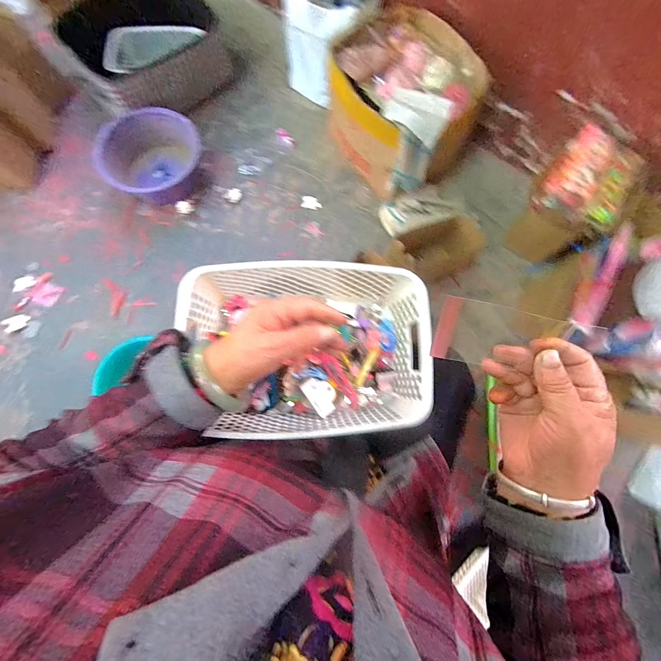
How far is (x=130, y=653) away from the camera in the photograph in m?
0.122

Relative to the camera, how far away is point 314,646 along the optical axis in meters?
0.161

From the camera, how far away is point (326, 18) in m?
0.833

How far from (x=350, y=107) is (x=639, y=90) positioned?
28.94 inches

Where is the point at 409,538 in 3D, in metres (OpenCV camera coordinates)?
(0.065, 0.172, 0.241)

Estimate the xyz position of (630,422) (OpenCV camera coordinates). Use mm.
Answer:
(839, 257, 816)

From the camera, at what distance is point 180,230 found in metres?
0.904

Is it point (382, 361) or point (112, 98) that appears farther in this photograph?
point (112, 98)

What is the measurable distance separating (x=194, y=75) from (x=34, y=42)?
1.670 feet

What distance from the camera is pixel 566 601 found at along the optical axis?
20.9cm

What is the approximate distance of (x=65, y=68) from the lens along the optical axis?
1.023 m

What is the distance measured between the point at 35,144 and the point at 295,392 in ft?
4.295

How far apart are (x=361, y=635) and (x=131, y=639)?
0.111 m

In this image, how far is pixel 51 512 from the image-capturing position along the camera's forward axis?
173 millimetres

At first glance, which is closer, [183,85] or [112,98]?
[112,98]

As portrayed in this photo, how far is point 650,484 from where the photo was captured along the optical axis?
760mm

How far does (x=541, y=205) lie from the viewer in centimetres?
75.6

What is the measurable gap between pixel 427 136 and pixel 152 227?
0.816m

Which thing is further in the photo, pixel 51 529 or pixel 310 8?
pixel 310 8

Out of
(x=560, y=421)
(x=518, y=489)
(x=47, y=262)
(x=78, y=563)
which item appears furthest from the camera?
(x=47, y=262)

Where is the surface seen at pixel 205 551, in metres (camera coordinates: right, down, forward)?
(-0.074, 0.131, 0.173)

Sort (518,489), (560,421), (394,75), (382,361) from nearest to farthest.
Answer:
1. (560,421)
2. (518,489)
3. (382,361)
4. (394,75)

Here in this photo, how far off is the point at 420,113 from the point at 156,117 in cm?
78.0
